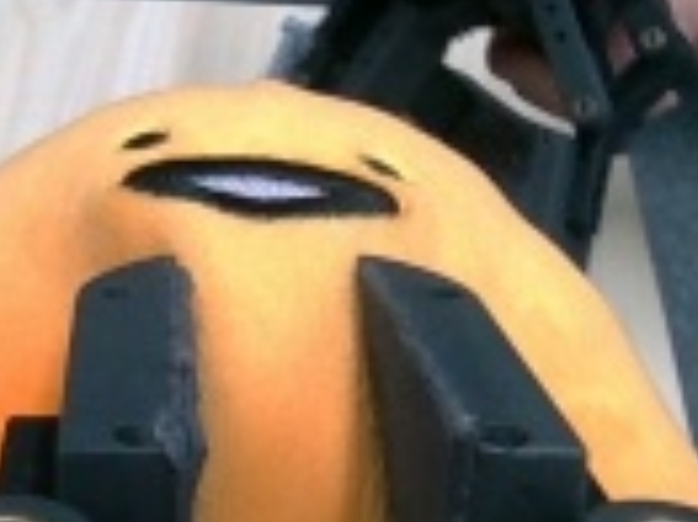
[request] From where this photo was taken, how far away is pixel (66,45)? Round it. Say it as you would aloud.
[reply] twenty inches
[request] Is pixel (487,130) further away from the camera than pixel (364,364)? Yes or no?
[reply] yes
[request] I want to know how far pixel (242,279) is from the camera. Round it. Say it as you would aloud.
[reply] five inches
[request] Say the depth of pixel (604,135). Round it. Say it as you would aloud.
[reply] twelve inches
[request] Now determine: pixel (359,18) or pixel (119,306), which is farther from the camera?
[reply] pixel (359,18)
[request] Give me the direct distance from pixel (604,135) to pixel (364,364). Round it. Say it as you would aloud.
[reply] eight inches
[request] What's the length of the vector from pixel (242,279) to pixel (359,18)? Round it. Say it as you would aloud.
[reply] ten inches
